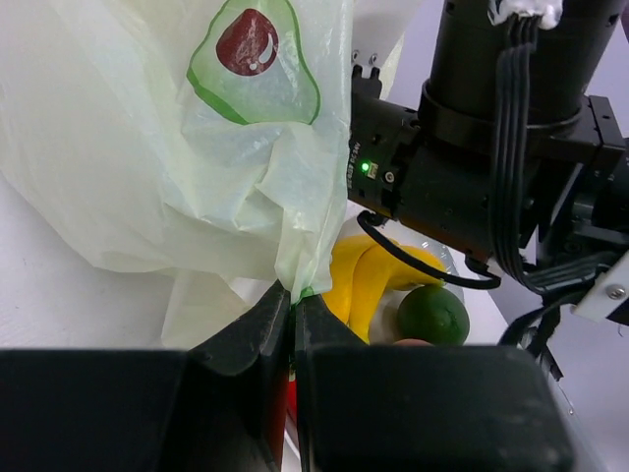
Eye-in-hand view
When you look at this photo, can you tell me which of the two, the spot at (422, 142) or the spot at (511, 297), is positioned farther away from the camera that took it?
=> The spot at (511, 297)
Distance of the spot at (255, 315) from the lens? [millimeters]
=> 104 mm
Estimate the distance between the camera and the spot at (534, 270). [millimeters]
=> 163 mm
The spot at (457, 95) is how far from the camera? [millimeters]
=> 138 mm
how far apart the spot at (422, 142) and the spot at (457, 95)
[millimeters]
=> 34 mm
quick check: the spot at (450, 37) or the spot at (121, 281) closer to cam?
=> The spot at (450, 37)
